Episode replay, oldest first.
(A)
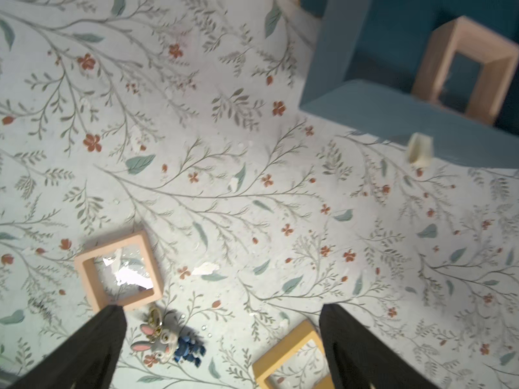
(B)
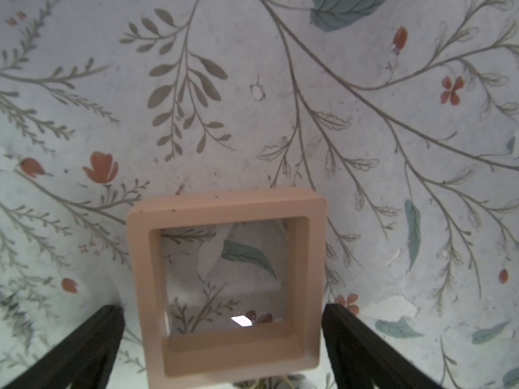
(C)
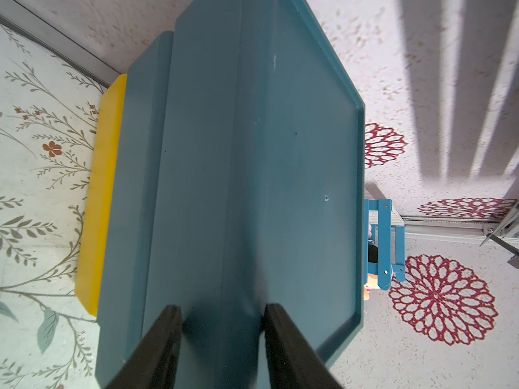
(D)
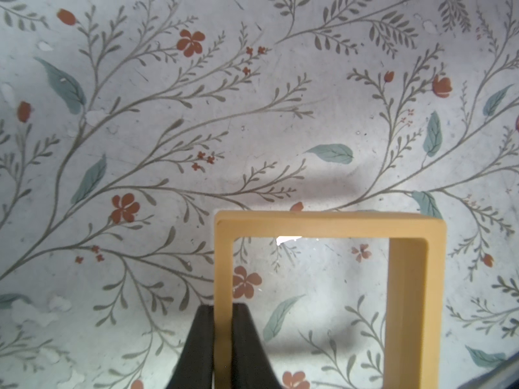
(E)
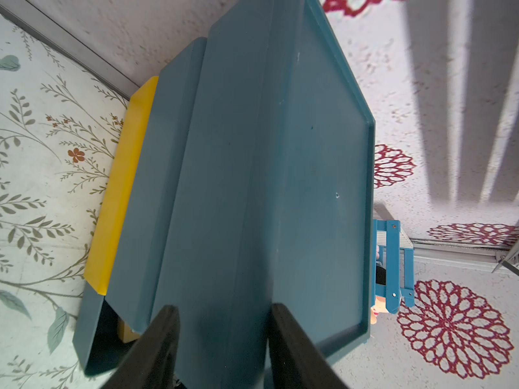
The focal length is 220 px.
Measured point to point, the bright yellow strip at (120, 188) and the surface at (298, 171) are 0.16 m apart.
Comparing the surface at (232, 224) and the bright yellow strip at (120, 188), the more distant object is the bright yellow strip at (120, 188).
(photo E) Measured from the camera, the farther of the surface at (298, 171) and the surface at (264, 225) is the surface at (298, 171).
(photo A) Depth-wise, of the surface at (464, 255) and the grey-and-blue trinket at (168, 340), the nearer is the grey-and-blue trinket at (168, 340).
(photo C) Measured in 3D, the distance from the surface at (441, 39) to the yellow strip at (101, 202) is 0.33 m.
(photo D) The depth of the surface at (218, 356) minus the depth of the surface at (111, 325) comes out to -0.03 m.
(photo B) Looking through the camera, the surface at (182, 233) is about 0.09 m away.
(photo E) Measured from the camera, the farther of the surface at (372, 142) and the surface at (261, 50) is the surface at (372, 142).
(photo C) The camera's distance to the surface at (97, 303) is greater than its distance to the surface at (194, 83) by 0.05 m.
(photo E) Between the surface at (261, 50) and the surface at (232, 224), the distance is 0.09 m.
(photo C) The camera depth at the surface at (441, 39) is 0.22 m.
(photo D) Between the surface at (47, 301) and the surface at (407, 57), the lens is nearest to the surface at (47, 301).
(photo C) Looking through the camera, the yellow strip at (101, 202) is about 0.16 m away.
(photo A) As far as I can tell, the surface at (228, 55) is 0.23 m from the camera.
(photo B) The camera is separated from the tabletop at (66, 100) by 0.07 m.
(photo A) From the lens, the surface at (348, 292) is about 0.30 m away.
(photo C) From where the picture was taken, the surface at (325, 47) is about 0.16 m away.
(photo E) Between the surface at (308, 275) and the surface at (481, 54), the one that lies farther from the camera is the surface at (481, 54).
